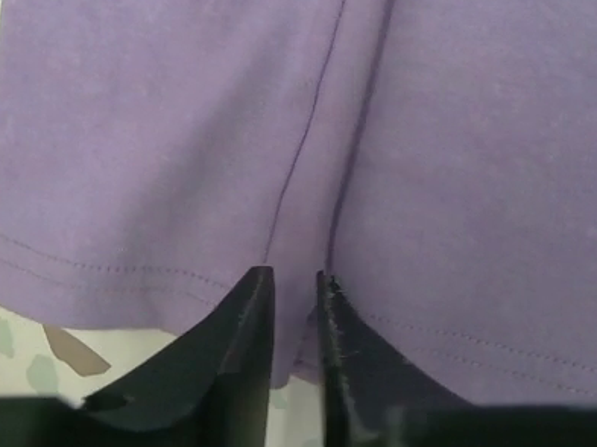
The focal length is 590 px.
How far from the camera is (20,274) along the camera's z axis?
0.20m

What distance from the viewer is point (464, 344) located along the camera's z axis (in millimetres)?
164

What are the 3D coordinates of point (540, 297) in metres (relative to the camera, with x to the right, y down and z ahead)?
(0.064, 0.020, 0.156)

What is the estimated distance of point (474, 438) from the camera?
0.03 meters

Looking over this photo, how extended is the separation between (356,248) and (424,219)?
0.02 m

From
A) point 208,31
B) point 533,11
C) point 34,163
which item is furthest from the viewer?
point 34,163

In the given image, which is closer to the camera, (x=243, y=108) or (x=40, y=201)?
(x=243, y=108)

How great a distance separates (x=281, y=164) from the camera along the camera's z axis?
167 mm

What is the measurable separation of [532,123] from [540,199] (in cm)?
2.0

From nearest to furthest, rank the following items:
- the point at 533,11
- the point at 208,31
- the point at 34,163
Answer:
the point at 533,11
the point at 208,31
the point at 34,163

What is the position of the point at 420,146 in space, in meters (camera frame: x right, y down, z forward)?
(0.033, -0.021, 0.157)

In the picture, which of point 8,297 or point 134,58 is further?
point 8,297

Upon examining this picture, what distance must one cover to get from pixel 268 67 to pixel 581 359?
115 mm

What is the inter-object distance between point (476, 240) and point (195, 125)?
0.09m

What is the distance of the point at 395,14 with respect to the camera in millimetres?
151

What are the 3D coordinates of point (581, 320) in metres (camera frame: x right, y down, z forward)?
(0.075, 0.025, 0.154)

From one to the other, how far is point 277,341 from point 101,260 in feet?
0.20

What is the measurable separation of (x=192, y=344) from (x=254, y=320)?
0.02 m

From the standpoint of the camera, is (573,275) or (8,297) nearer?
(573,275)

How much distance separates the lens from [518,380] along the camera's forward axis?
16.1 centimetres

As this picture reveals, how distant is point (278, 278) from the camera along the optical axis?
17.2 centimetres

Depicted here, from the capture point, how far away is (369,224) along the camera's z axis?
0.17 meters

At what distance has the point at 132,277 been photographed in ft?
0.62
